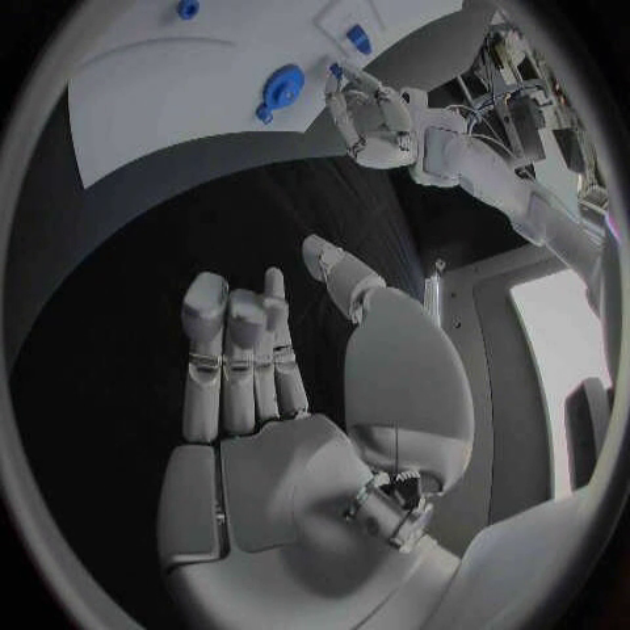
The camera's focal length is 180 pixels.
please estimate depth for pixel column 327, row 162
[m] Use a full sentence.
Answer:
Along the camera's viewing axis, pixel column 327, row 162 is 1.109 metres out.
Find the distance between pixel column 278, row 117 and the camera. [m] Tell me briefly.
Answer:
The depth at pixel column 278, row 117 is 0.223 metres.
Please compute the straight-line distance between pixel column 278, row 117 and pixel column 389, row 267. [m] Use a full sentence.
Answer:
A straight line from pixel column 278, row 117 to pixel column 389, row 267 would be 1.710 metres long.
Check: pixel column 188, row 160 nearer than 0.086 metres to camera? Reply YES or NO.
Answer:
NO
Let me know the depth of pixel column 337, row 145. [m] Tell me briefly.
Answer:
The depth at pixel column 337, row 145 is 0.527 metres.
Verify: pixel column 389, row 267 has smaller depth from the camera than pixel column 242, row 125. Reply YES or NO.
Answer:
NO
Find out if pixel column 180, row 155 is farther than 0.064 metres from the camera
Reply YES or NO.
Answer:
YES
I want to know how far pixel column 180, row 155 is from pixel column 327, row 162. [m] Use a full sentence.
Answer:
Pixel column 180, row 155 and pixel column 327, row 162 are 1.236 metres apart.
